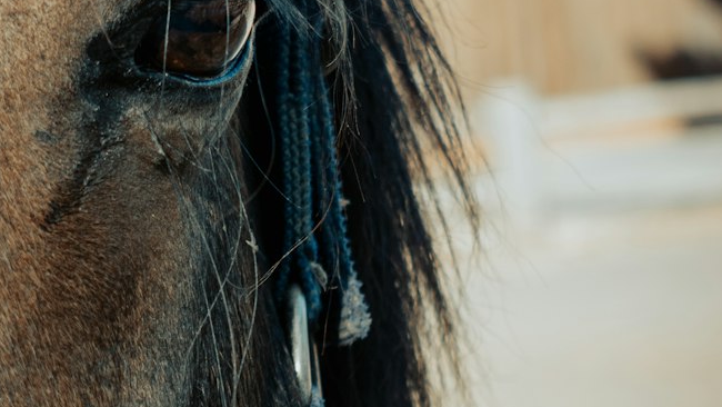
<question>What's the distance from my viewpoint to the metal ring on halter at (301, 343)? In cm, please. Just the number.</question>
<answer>64.2</answer>
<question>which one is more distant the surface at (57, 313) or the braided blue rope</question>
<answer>braided blue rope</answer>
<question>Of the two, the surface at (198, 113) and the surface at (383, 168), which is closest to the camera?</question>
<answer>surface at (198, 113)</answer>
